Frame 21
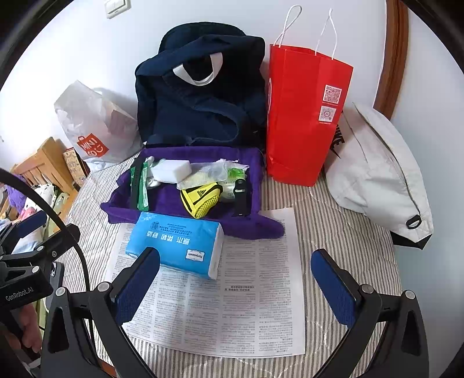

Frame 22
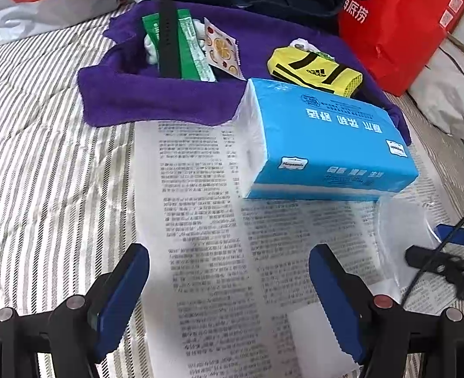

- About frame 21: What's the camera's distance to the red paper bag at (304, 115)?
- 25.6 cm.
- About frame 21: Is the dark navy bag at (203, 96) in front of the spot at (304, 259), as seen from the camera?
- Nope.
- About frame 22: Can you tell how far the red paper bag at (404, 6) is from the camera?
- 26.2 cm.
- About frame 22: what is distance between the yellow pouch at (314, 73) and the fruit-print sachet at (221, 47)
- 11.3 cm.
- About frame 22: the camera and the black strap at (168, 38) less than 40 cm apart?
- Yep.
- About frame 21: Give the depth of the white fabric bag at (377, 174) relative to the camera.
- 24.0 cm.
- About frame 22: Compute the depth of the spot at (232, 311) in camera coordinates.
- 16.0 cm.
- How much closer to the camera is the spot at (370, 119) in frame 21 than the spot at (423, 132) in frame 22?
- 8.0 cm.
